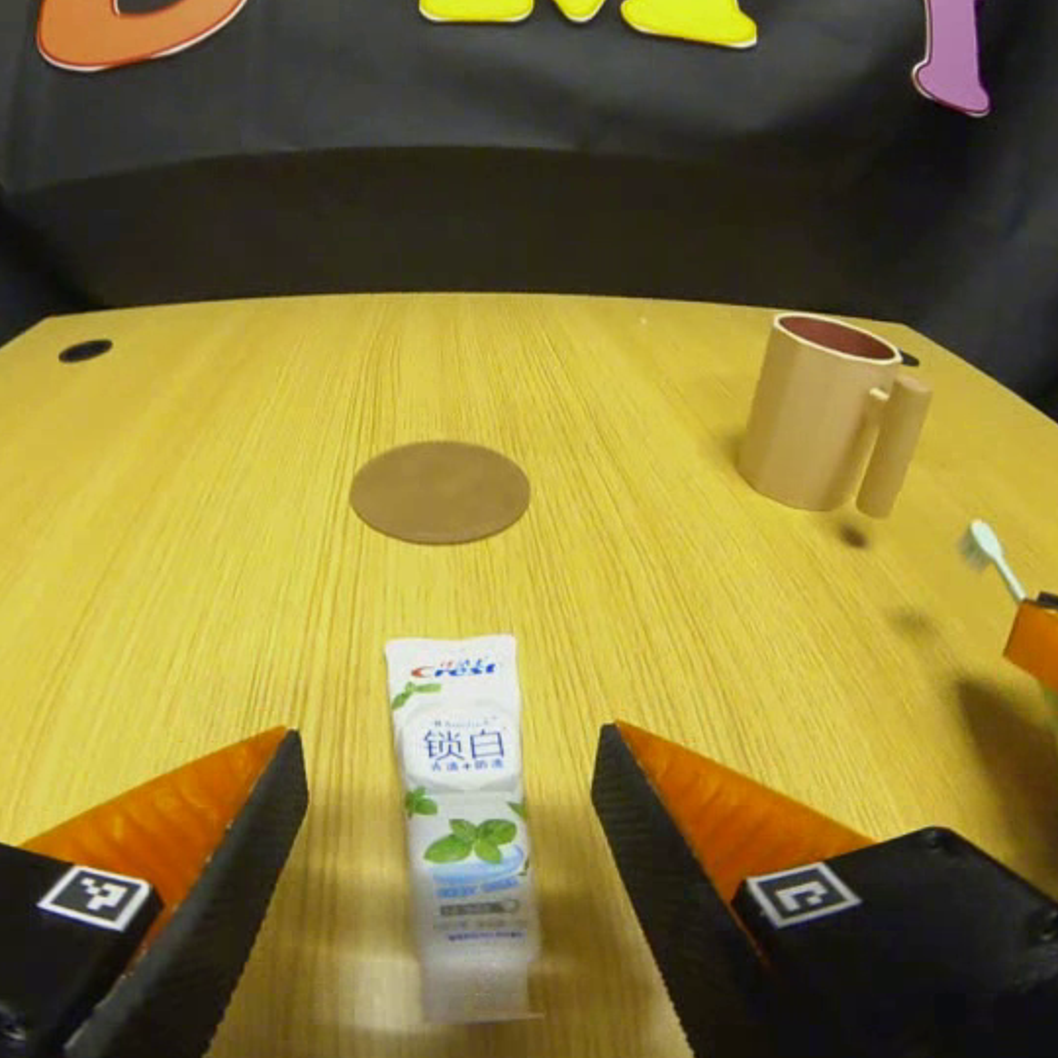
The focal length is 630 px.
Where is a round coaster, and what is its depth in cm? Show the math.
Position in the image: (439, 494)
Opposite edges: (349, 493), (529, 493)
Span in the image = 529 - 349 = 180 px
Real span ≈ 9.0 cm
Distance = focal length · real span / span in the image = 630 · 9.0 / 180 = 31.5 cm
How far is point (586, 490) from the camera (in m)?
0.32
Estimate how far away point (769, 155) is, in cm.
49.9
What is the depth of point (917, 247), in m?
0.54
